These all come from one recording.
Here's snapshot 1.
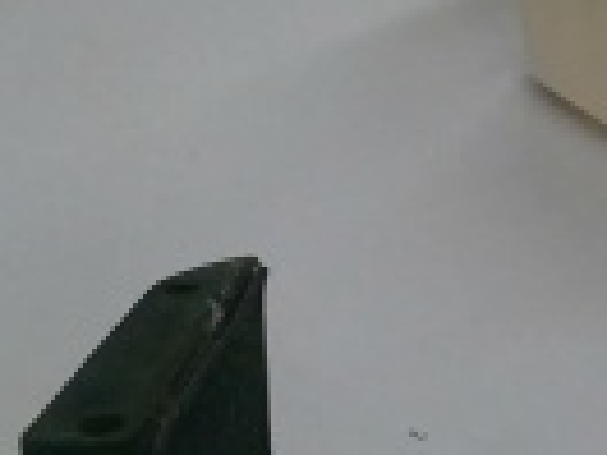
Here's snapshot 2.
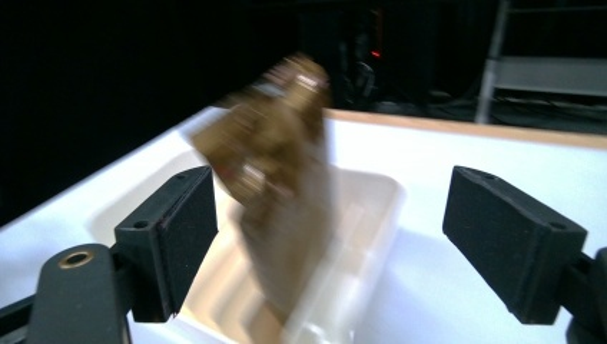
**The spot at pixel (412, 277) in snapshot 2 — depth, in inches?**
I'd estimate 10.3 inches.

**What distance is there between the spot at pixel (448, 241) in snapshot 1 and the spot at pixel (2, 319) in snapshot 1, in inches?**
That's roughly 4.4 inches.

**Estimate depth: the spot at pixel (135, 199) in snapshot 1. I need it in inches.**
11.3 inches, roughly.

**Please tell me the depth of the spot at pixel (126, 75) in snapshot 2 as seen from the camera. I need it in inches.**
I'd say 42.7 inches.

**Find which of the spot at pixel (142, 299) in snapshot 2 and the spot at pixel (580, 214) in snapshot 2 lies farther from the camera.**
I think the spot at pixel (580, 214) in snapshot 2.

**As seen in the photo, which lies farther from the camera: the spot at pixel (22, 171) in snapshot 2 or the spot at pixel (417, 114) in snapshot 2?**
The spot at pixel (417, 114) in snapshot 2 is further away.

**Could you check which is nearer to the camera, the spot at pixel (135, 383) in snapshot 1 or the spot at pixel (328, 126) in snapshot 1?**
Closer: the spot at pixel (135, 383) in snapshot 1

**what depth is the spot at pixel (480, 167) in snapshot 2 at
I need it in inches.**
About 14.6 inches.

